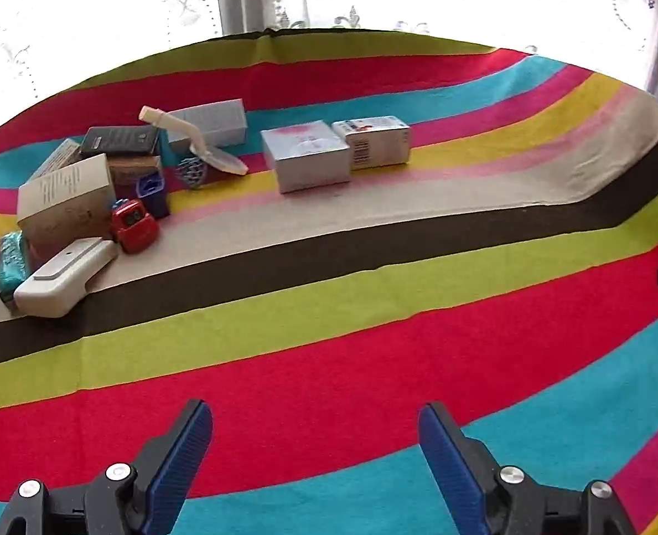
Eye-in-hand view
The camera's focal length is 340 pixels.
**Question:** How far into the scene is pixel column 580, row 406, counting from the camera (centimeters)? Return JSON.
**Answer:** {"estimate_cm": 13.3}

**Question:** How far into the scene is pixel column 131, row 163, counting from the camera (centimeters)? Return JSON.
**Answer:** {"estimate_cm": 27.9}

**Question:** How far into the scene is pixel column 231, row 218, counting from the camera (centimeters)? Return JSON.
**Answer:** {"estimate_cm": 25.8}

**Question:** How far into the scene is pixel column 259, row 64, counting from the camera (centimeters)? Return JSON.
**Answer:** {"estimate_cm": 34.7}

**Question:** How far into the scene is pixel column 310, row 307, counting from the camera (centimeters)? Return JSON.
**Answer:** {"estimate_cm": 18.7}

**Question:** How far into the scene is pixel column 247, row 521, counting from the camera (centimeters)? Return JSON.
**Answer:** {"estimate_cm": 10.4}

